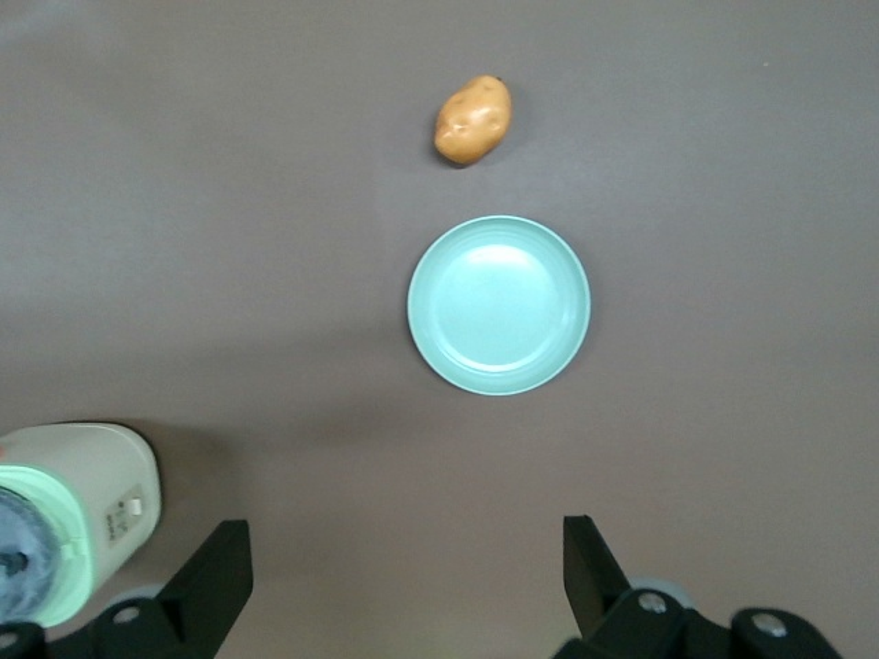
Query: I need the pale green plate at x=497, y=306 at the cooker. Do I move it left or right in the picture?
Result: Left.
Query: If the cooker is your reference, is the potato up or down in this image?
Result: Up.
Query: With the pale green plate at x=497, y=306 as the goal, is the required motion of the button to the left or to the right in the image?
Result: Right.
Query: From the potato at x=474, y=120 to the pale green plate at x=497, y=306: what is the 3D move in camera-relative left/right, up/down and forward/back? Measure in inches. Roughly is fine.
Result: Right by 1 inch, down by 7 inches, forward by 3 inches.
